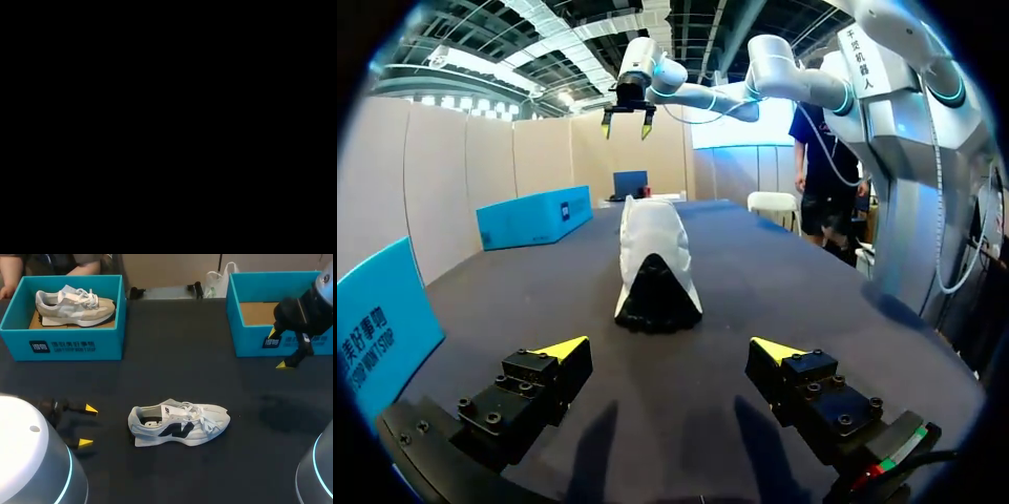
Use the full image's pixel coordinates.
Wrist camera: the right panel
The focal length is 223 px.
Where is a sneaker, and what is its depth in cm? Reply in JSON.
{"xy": [653, 264], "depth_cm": 18.4}
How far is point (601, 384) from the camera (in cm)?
14.8
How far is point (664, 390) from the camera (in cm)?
14.4
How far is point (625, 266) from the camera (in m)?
0.202
